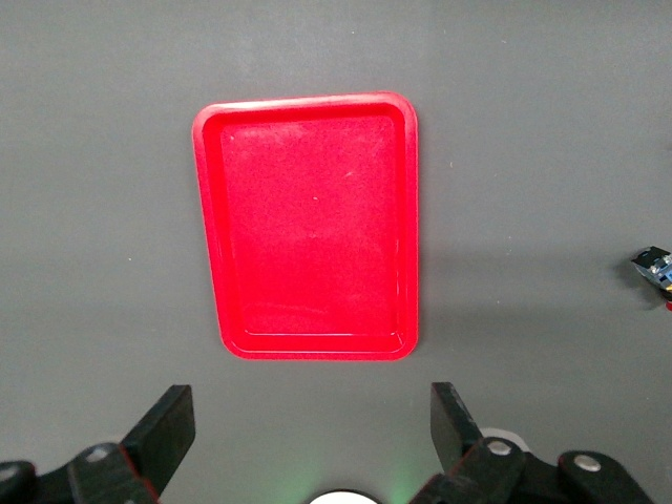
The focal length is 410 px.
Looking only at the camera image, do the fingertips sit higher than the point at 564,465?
Yes.
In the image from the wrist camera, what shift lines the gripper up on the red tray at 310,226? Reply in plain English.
1.1 in left and 2.7 in up should do it.
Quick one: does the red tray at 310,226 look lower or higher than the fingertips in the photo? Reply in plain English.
The red tray at 310,226 is higher in the photo.
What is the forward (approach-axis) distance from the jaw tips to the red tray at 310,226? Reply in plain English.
14.5 in or so.
